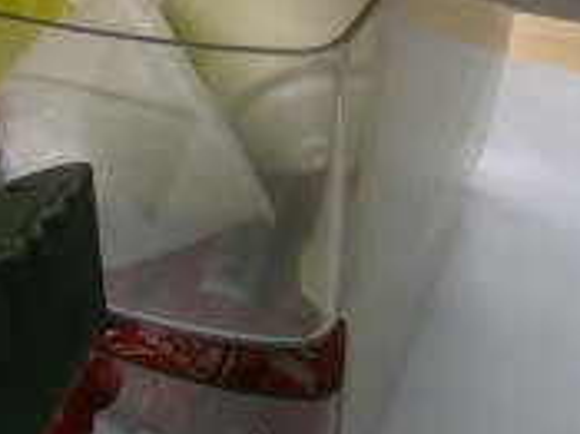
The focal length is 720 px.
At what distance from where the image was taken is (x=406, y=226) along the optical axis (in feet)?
0.48

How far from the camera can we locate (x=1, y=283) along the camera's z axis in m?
0.07

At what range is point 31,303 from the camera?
0.252 feet

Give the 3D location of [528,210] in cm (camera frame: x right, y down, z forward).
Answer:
(9.6, -0.3, 28.6)

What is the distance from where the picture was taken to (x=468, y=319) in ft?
0.82

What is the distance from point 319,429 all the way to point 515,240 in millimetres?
149

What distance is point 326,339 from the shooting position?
13.2 centimetres

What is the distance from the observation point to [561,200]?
29.0cm

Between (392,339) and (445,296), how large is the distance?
0.07m

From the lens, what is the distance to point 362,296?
0.425 ft

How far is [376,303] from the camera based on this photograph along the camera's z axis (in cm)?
14.5

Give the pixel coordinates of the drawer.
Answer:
[409,163]

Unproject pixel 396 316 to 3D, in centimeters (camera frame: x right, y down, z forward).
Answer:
(2.7, 2.5, 18.4)
